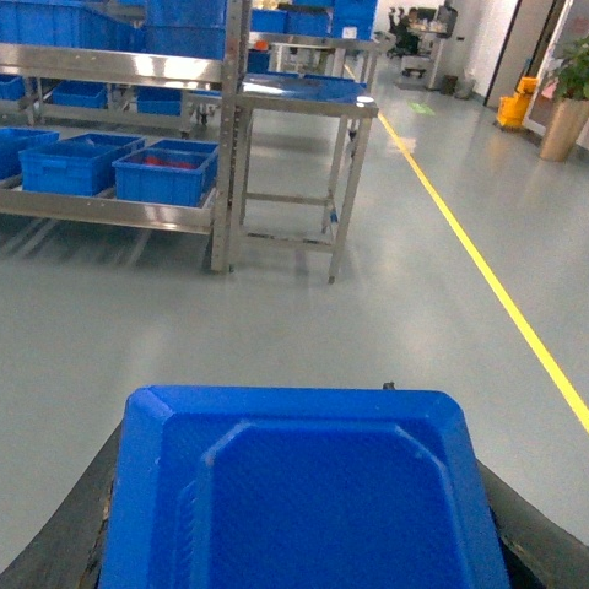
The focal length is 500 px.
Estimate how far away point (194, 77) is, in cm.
170.9
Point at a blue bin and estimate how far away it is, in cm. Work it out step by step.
Location: (203, 454)
Endpoints: (114, 487), (482, 487)
Size in pixels = 482 - 114 = 368 px
True size ≈ 4.9 cm
Distance from the camera = focal length × true size / size in pixels = 500 × 4.9 / 368 = 6.7 cm
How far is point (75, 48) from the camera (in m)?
1.73
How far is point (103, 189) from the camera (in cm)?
214.4
